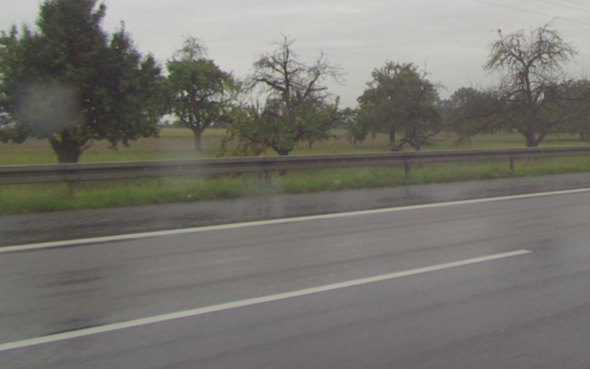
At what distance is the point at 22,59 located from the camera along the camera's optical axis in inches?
1156

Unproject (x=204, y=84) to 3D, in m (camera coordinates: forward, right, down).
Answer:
(53.19, -6.57, -7.21)

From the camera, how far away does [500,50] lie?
1777 inches

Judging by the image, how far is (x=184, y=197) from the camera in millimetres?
13851

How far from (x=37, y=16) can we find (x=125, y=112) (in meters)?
5.28

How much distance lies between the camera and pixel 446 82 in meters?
39.8

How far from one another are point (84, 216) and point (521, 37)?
126 feet

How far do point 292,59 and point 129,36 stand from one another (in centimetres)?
805

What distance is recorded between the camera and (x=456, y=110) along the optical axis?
4682cm

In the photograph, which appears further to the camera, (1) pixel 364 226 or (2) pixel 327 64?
(2) pixel 327 64

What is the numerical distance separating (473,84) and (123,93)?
987 inches

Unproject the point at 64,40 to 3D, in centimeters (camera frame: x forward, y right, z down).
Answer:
(2967, -915, -567)

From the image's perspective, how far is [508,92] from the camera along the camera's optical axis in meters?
43.8

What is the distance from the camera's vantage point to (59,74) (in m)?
29.8

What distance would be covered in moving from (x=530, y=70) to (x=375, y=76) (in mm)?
23854

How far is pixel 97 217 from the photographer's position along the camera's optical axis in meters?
13.3

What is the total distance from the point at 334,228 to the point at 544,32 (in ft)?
127

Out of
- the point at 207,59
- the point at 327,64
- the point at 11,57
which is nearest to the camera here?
the point at 11,57

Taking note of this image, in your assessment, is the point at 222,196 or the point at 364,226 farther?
the point at 222,196

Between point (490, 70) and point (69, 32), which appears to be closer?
point (69, 32)

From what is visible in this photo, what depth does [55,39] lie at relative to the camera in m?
29.3

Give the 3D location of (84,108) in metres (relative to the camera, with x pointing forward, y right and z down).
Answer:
(29.83, -8.34, -2.99)

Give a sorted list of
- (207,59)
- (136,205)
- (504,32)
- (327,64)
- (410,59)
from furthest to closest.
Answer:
1. (410,59)
2. (207,59)
3. (504,32)
4. (327,64)
5. (136,205)
